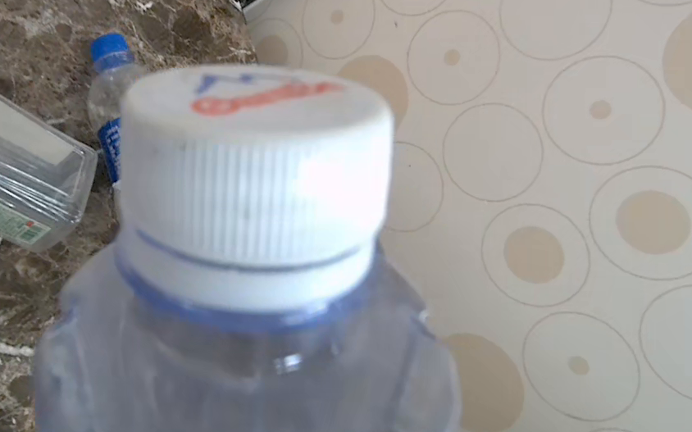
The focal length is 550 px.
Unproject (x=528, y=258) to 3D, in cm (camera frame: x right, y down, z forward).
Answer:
(18.8, 3.8, 66.6)

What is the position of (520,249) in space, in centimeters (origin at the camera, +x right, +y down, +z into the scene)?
(18.1, 2.9, 66.9)

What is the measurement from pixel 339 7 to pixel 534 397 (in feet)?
1.576

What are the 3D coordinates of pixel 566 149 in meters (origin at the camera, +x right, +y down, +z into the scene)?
(0.223, -0.071, 0.637)

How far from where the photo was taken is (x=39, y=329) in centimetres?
32.6

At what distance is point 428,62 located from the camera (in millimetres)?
679

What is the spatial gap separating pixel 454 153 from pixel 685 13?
24.7 cm

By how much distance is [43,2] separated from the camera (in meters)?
0.391

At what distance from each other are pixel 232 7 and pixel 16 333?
1.546 ft

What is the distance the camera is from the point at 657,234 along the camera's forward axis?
24.36 inches

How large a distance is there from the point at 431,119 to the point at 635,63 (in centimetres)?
20.4

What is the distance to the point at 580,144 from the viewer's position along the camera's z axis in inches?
24.88

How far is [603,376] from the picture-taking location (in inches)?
25.80

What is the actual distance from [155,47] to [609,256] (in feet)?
1.641

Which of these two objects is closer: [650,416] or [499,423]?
[650,416]

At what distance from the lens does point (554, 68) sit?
630mm

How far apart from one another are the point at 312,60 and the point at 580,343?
0.430 meters

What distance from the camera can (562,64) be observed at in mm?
627

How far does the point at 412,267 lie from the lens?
71.8cm
